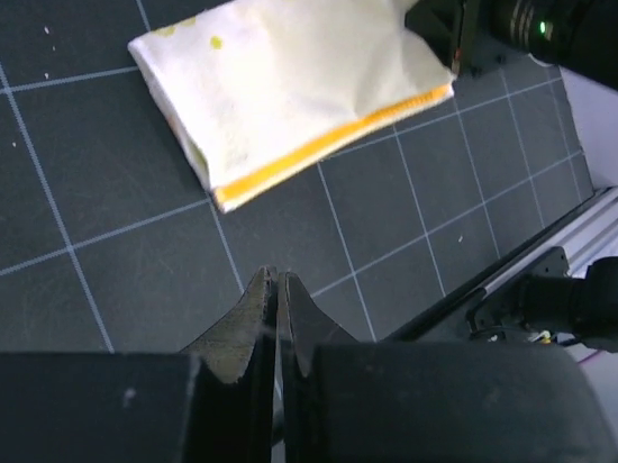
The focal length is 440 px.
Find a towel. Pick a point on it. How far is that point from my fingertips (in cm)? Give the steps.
Where the fingertips would meet: pixel (276, 276), depth ≈ 14.9 cm
Towel: pixel (281, 74), depth ≈ 35.2 cm
Forward = object depth - fingertip depth = 35.2 - 14.9 = 20.3 cm
Right of the fingertips ≈ -0.1 cm
Down from the fingertips ≈ -13.6 cm
Total distance = √(forward² + right² + down²) = √(20.3² + (-0.1)² + (-13.6)²) = 24.4 cm
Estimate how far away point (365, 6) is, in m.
0.347
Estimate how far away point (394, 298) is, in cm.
43.2
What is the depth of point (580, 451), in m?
0.029
